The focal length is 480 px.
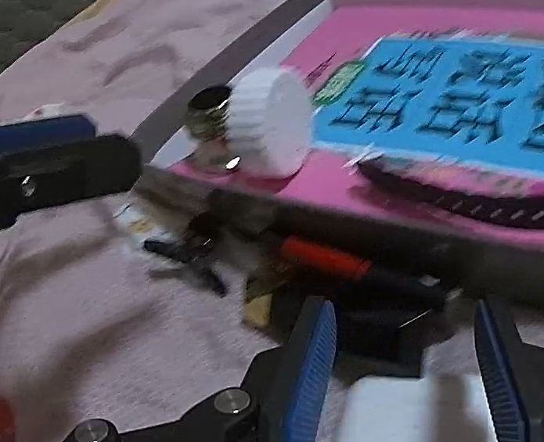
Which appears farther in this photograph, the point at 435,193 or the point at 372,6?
the point at 372,6

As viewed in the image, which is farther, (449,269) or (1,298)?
(1,298)

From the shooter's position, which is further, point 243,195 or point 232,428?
point 243,195

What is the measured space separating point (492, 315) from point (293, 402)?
51 mm

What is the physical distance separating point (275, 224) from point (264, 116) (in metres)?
0.04

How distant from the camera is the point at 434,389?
13.8 cm

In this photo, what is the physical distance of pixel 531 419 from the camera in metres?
0.07

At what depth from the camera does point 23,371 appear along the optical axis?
21.4 cm

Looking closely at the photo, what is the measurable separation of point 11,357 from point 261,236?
0.16 m

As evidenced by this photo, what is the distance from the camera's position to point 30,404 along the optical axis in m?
0.20

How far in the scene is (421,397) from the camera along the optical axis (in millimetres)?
138

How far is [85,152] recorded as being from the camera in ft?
0.46

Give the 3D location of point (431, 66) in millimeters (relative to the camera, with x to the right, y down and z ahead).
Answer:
(88, -88, 252)

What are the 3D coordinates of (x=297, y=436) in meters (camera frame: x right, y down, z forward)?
(0.003, 0.040, 0.083)

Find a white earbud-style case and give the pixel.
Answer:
(414, 436)

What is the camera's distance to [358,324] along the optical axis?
15.4 centimetres

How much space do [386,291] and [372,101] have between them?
13.0cm

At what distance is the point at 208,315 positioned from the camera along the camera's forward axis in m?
0.21

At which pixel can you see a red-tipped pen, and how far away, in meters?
[328, 256], 0.170 meters
